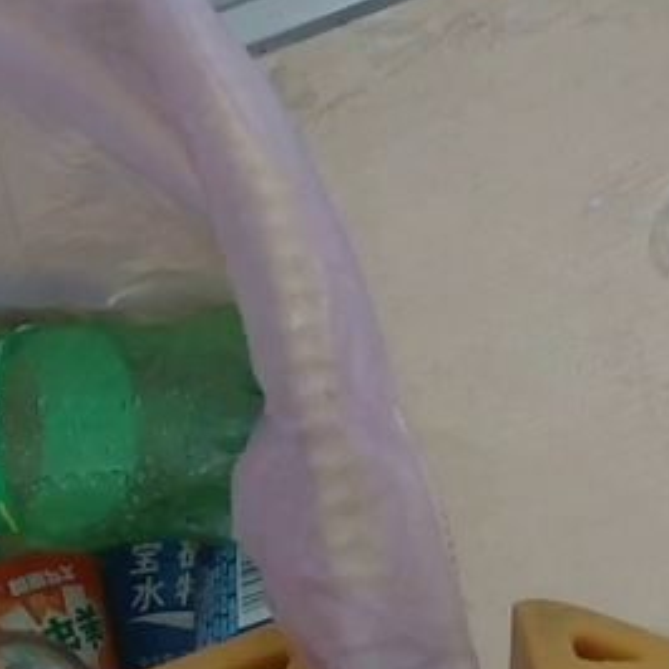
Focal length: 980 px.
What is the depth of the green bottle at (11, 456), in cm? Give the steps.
True span ≈ 5.7 cm
Endpoints: (3, 323), (17, 552)
Apparent span = √((17 - 3)² + (552 - 323)²) = 229 px
Depth = focal length × true span / apparent span = 980 × 5.7 / 229 = 24.4 cm
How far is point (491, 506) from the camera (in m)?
0.370
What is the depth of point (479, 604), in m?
0.362
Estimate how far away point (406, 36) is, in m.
0.424
